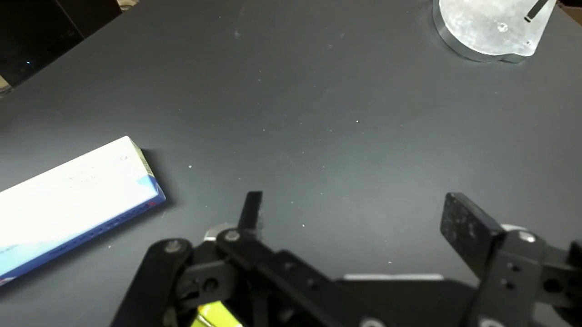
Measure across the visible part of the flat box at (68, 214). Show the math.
True size: about 7.9 cm
Edges: (46, 171), (83, 242)
Size in the image = sqrt((83 - 46)^2 + (242 - 171)^2) = 80 px
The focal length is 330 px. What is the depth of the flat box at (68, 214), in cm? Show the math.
Distance = focal length * true size / size in the image = 330 * 7.9 / 80 = 32.6 cm
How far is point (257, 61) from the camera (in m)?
0.446
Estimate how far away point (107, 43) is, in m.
0.422
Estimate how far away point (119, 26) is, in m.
0.430
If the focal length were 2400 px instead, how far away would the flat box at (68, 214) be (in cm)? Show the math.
Distance = focal length * true size / size in the image = 2400 * 7.9 / 80 = 237.0 cm
